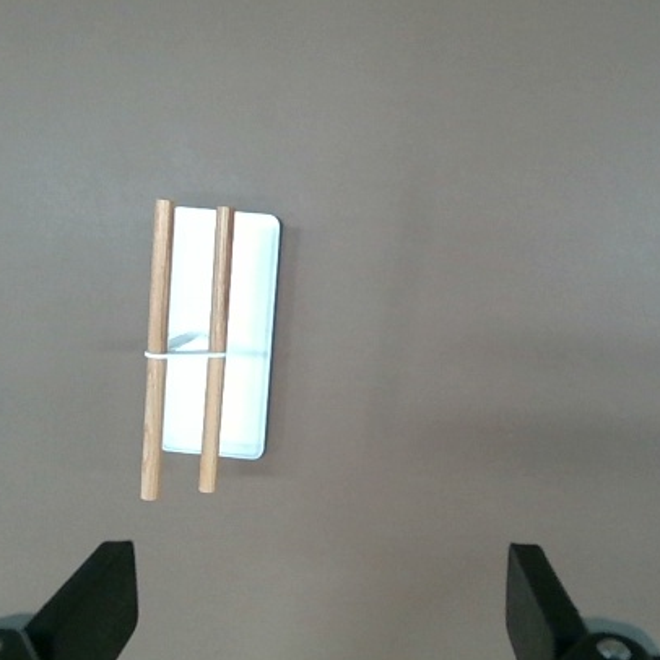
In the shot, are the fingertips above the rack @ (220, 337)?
no
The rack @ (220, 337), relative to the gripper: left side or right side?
left
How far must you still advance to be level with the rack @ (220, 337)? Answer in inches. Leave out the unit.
14.4
